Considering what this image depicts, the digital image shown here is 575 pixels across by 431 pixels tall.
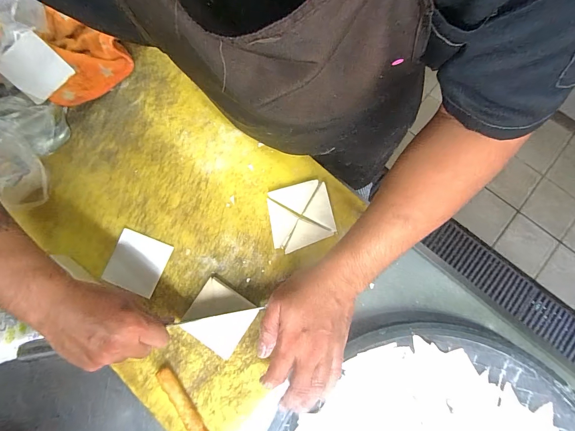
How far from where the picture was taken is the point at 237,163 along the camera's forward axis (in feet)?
1.539

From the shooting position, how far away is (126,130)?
1.574 ft

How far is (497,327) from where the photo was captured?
0.421 metres

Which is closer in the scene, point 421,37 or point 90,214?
point 421,37

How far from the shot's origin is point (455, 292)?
1.461ft

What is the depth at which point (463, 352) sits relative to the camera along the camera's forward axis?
1.339 ft

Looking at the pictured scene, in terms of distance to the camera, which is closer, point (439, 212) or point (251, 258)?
point (439, 212)

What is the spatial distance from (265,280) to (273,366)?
4.65 inches

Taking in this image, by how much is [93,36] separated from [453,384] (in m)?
0.707

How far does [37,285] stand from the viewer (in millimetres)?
310

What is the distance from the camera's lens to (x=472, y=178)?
0.967ft

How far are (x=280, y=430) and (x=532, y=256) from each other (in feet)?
4.322

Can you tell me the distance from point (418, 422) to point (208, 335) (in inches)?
11.44

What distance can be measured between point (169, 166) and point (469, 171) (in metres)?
0.390

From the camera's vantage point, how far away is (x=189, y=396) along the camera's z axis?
1.310ft

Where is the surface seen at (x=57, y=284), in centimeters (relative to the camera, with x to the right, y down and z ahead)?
(-23.5, 7.1, 32.1)

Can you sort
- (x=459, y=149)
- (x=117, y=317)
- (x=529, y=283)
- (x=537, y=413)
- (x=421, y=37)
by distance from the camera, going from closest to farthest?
1. (x=421, y=37)
2. (x=459, y=149)
3. (x=117, y=317)
4. (x=537, y=413)
5. (x=529, y=283)

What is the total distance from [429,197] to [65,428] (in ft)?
1.736

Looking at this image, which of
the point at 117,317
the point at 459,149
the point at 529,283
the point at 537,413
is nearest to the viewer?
the point at 459,149

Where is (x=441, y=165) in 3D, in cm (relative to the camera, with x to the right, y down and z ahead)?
(14.6, -4.8, 29.7)

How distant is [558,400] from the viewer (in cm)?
38.6

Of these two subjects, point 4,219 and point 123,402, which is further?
point 123,402

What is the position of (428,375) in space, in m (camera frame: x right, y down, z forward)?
(0.184, 0.208, 0.408)
